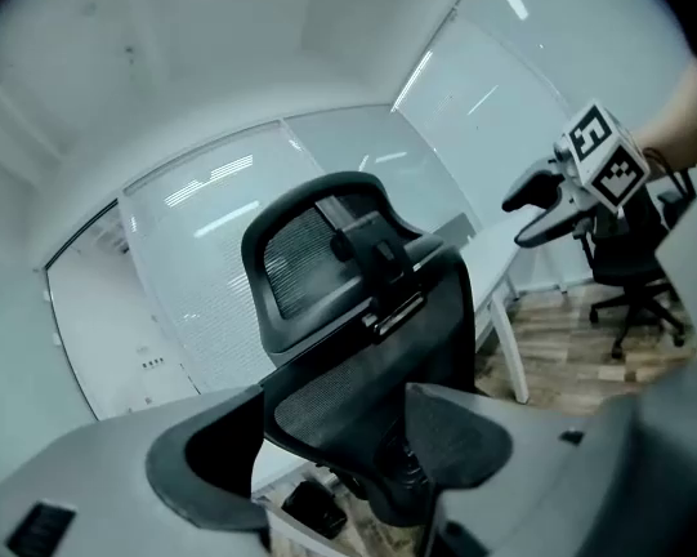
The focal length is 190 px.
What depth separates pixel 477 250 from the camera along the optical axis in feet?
4.183

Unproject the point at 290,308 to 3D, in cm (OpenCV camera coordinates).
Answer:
(-8.1, 4.2, 26.1)

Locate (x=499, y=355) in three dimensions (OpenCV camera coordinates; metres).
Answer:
(1.225, 0.596, 1.294)

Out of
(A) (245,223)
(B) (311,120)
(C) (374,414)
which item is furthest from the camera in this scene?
(B) (311,120)

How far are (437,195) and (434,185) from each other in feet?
0.381

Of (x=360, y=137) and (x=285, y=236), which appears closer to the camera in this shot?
(x=285, y=236)

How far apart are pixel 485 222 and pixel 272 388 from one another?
2.306 m

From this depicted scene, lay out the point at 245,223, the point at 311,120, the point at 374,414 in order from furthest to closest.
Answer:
1. the point at 311,120
2. the point at 245,223
3. the point at 374,414

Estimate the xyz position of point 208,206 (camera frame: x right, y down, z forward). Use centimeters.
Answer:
(-88.1, -47.0, 103.0)

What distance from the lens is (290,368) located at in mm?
220

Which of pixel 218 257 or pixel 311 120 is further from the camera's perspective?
pixel 311 120

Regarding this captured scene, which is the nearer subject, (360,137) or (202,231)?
(202,231)

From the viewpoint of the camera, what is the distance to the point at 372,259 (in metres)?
0.225

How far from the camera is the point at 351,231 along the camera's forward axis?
22.5 centimetres

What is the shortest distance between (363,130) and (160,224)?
178.4 centimetres

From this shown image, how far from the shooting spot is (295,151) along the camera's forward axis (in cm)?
129.8

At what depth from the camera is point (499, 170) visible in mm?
1417

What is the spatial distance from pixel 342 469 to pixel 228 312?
0.967 metres

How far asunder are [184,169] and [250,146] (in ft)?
1.654

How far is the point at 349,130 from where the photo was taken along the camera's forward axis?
1.504 m

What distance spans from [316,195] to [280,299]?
16.2 cm

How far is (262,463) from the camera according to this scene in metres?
0.403

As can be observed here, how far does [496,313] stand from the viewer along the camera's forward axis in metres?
0.781
